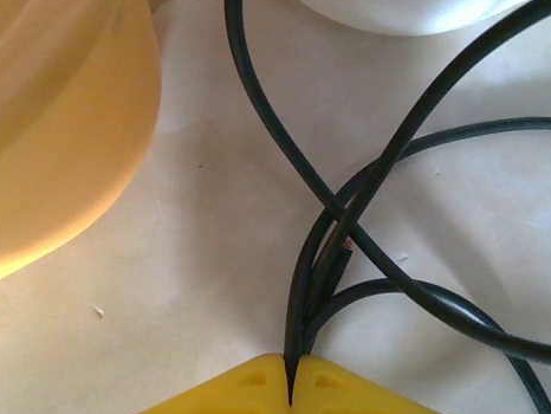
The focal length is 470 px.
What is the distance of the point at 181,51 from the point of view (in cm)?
11.6

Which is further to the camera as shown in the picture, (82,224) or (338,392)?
(82,224)

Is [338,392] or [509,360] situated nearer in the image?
[338,392]

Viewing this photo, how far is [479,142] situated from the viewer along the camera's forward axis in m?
0.113

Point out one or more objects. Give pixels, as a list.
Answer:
- thin black cable [296,303]

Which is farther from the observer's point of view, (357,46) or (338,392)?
(357,46)

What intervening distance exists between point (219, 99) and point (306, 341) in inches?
2.36

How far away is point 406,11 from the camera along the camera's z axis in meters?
0.099

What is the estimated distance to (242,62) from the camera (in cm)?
11.4

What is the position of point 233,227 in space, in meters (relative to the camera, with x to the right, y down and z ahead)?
(-0.009, 0.005, 0.106)

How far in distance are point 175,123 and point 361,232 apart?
5.0 centimetres

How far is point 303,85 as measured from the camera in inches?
4.52

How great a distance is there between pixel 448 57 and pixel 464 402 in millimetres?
83

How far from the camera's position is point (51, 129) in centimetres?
10.3

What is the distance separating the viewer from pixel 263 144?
111 millimetres

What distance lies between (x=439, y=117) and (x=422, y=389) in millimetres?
64

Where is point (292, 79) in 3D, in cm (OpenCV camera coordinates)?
(0.4, -3.1, 11.5)

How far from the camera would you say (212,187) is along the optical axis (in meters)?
0.108
